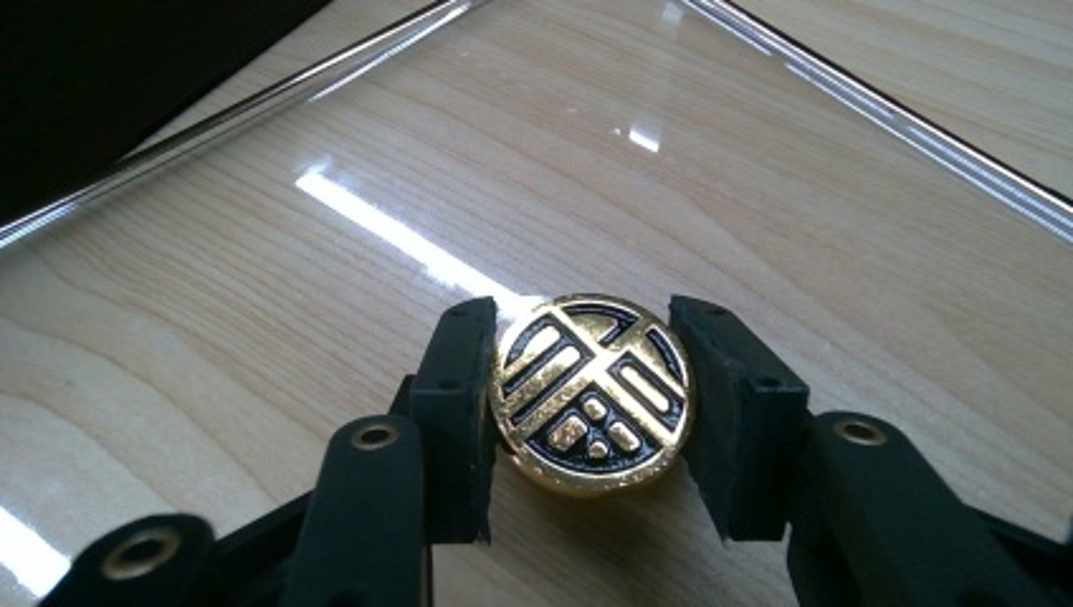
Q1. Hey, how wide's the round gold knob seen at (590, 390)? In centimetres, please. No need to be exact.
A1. 3 centimetres

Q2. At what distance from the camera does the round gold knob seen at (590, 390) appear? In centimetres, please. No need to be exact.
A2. 8 centimetres

